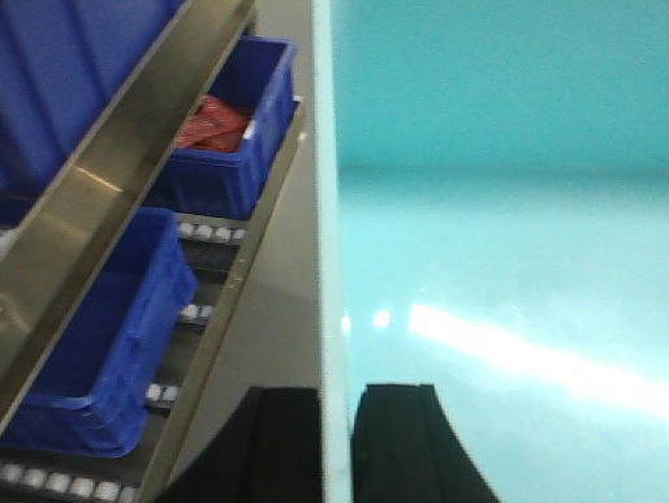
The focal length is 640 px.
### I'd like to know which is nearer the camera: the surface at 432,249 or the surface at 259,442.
surface at 259,442

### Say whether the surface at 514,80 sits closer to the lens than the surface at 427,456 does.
No.

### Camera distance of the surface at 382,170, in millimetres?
255

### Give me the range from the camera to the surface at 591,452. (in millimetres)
215

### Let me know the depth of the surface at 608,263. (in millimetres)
231

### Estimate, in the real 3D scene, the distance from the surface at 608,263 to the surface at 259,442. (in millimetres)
176

